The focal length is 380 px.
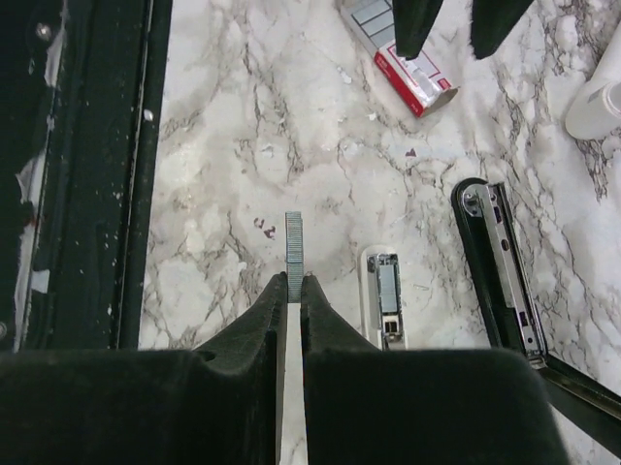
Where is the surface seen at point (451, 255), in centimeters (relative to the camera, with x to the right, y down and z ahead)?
(11.2, 1.6, 30.8)

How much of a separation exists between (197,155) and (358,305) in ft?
0.575

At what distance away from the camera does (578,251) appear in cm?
31.8

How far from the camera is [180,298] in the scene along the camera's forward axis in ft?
0.933

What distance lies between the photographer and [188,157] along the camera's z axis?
0.305 meters

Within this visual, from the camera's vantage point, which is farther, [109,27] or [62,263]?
[109,27]

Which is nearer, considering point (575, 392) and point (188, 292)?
point (575, 392)

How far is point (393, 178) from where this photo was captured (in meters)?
0.316

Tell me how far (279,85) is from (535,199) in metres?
0.239

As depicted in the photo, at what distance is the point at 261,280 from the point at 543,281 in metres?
0.230

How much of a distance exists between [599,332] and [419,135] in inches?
8.61

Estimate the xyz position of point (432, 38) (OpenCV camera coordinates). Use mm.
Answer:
(109, -180, 345)

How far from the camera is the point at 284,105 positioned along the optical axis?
1.052 ft

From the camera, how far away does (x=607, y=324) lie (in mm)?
308

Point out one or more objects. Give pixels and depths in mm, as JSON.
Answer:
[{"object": "stapler", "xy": [497, 266], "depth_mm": 291}, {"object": "staple box", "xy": [412, 73], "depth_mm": 315}, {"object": "bench", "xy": [244, 145], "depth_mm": 311}]

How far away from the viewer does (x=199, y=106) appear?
314 millimetres

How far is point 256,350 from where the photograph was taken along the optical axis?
78 mm
